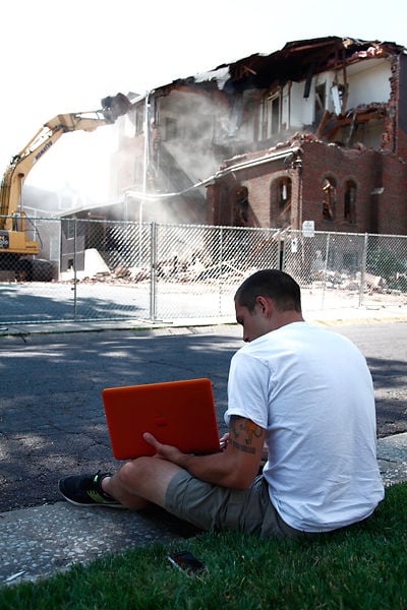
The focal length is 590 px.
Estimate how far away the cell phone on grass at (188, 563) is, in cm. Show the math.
Edges: (168, 555), (202, 572)
True span ≈ 14.1 cm
Apparent span = sqrt((202 - 168)^2 + (572 - 555)^2) = 38 px
Distance = focal length * true span / apparent span = 590 * 14.1 / 38 = 218.9 cm
